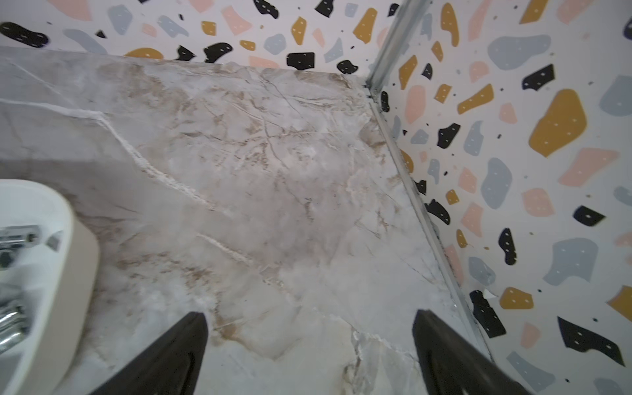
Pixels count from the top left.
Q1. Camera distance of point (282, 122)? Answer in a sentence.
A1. The distance between the camera and point (282, 122) comes out to 0.346 meters.

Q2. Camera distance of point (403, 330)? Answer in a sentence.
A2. The distance between the camera and point (403, 330) comes out to 0.252 meters.

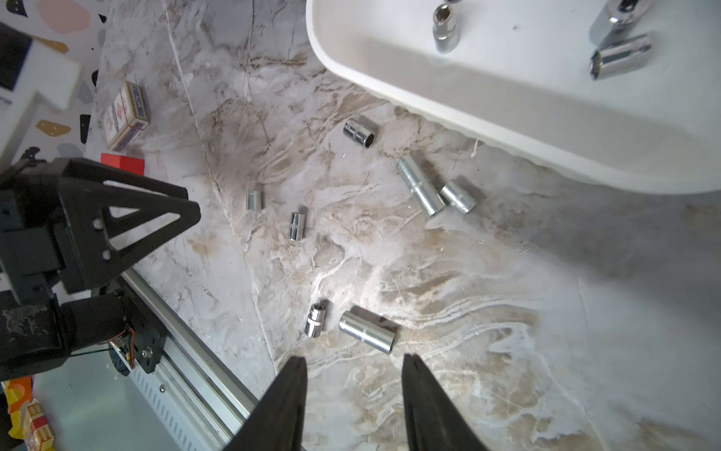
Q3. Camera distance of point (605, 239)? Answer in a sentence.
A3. The distance between the camera and point (605, 239) comes out to 0.157 meters.

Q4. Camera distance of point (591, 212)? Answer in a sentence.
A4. The distance between the camera and point (591, 212) comes out to 0.159 meters.

